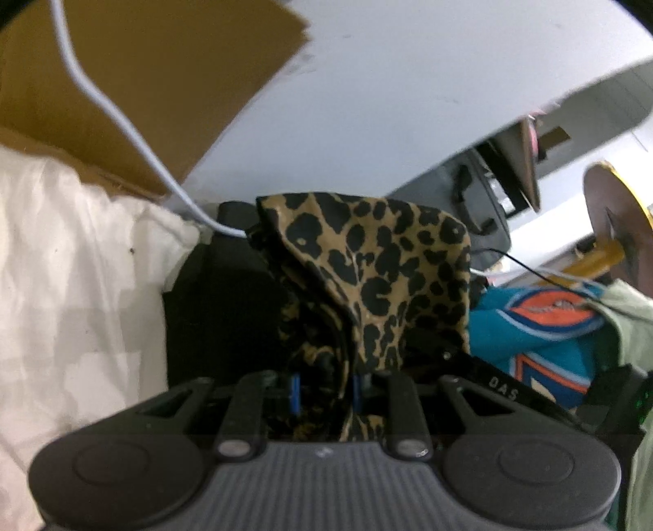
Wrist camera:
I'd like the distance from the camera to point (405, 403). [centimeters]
8.1 cm.
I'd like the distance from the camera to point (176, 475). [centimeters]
4.8 cm.
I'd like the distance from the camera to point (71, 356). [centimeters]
13.0 cm.
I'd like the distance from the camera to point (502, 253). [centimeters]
61.7 cm.
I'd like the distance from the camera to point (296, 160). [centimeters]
27.6 cm.
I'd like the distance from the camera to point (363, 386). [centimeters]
10.5 cm.
